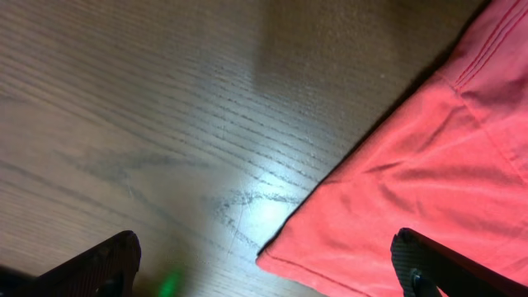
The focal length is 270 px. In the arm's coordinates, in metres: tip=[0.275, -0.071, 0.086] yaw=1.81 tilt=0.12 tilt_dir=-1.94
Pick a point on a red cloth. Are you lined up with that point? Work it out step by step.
Red cloth: pixel (431, 178)
Going straight down, the gripper lands at: (278, 143)
Error right in the image ≈ 0.104 m
Error up in the image ≈ -0.019 m
Image right, in the arm's axes = (cos(yaw), sin(yaw)) = (cos(1.81), sin(1.81)) = (-0.237, 0.972)
Image up, in the arm's axes = (-sin(yaw), cos(yaw)) = (-0.972, -0.237)
Move = error right · image right + error up · image up = 0.104 · (-0.237, 0.972) + (-0.019) · (-0.972, -0.237) = (-0.006, 0.106) m
Target = tip + move = (0.275, -0.071) + (-0.006, 0.106) = (0.269, 0.035) m
Length of the move = √((-0.006)² + 0.106²) = 0.106 m
Lined up (within 0.02 m)? 0.106 ≥ 0.02, so no
